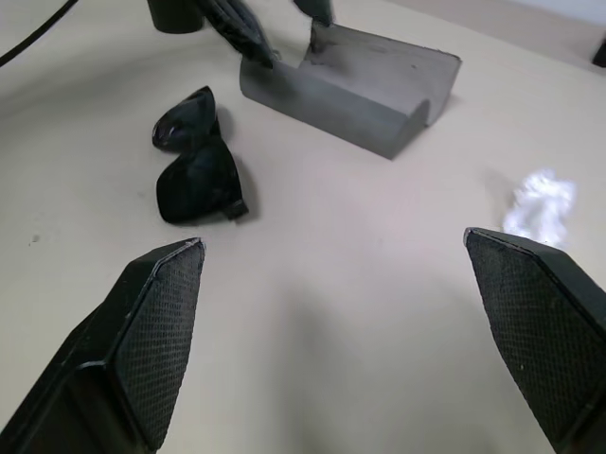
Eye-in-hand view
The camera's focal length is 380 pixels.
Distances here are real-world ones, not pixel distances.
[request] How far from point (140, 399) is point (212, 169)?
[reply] roughly 167 mm
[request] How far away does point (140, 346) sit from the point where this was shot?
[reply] The camera is 62 mm from point (140, 346).
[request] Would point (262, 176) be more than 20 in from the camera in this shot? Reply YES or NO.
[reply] NO
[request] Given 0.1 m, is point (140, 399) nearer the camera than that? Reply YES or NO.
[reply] YES
